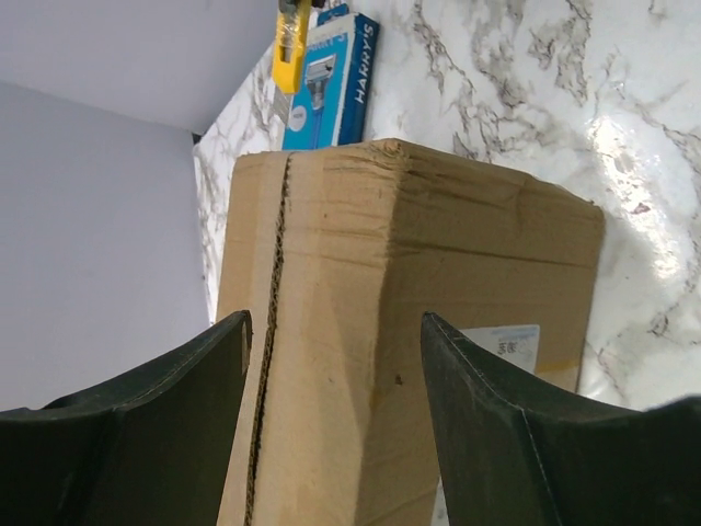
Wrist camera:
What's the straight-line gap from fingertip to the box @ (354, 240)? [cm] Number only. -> 3.7
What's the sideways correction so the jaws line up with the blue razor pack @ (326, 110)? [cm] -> left by 2.1
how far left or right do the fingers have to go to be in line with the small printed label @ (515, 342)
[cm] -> right by 8.9
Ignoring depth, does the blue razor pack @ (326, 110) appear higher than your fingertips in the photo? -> yes
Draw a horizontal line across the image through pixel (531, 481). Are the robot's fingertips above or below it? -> above
